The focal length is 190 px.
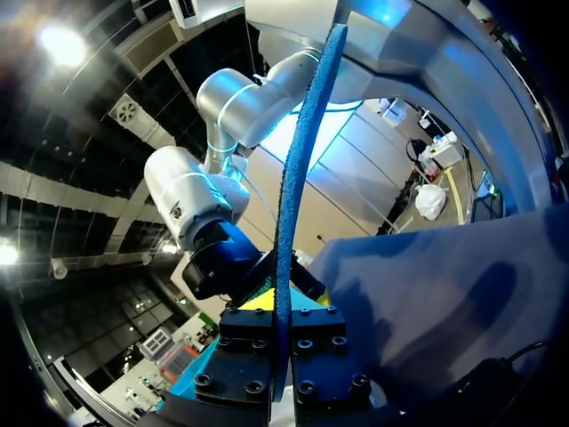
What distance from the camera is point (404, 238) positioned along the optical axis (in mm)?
355

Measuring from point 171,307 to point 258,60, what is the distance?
351.20 inches

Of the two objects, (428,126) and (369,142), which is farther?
(369,142)

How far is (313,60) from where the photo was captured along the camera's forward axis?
32.6 cm

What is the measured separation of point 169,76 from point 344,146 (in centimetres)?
398.2

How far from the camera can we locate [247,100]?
0.313 metres

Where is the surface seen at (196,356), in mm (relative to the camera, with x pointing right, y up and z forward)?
(-1463, -2346, 2300)

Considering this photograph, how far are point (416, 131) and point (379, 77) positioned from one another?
2.456 meters

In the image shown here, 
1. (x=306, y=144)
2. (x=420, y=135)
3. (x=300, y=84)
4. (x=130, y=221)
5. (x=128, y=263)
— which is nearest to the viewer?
(x=306, y=144)

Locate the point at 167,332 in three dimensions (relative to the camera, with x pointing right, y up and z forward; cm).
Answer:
(-198.9, -196.6, 233.8)

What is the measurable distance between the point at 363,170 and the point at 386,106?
1.116 meters

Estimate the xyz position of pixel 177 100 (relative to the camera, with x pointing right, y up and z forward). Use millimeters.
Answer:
(-2567, 2840, 3375)

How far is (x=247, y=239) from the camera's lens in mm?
250

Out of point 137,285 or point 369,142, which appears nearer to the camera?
point 369,142

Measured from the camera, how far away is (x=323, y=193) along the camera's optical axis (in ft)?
7.022

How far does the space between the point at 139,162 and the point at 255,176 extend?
12.407 ft

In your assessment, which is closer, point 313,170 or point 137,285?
point 313,170

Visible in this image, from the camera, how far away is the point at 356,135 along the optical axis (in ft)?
7.183

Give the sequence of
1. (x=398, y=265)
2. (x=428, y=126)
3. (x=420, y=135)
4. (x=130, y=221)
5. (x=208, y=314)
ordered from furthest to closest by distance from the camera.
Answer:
(x=130, y=221), (x=208, y=314), (x=420, y=135), (x=428, y=126), (x=398, y=265)

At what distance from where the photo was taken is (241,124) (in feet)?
1.082

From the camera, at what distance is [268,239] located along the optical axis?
226.2cm

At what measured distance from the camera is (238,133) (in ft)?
1.129

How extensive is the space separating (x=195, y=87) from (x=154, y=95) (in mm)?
1056
